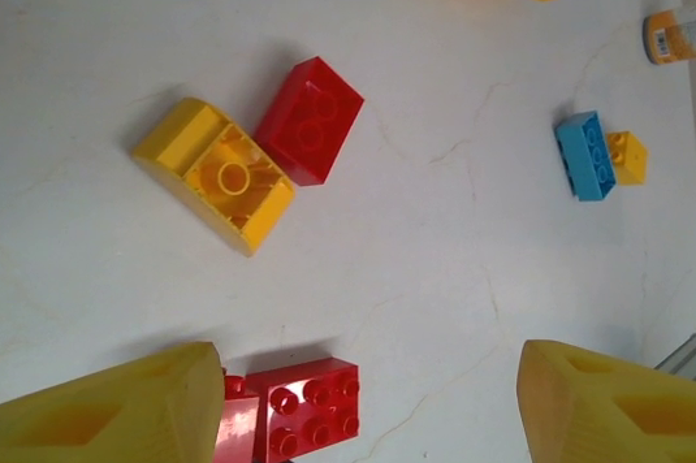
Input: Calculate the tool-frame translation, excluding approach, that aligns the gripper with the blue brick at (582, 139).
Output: Move the gripper 16.1 centimeters to the right and 6.7 centimeters down.
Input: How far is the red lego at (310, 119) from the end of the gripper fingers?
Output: It measures 14.5 centimeters.
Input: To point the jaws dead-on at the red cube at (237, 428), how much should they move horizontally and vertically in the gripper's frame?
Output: Aligning the claw with the red cube at (237, 428) in the gripper's frame takes 4.6 centimeters to the left and 8.7 centimeters down.
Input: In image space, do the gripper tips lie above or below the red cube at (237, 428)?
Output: The gripper tips appear above the red cube at (237, 428) in the 2D image.
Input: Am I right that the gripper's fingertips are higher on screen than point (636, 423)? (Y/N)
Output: Y.
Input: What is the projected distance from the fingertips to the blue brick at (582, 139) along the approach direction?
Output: Approx. 28.7 centimeters.
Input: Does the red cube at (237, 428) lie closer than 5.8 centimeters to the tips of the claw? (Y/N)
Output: N
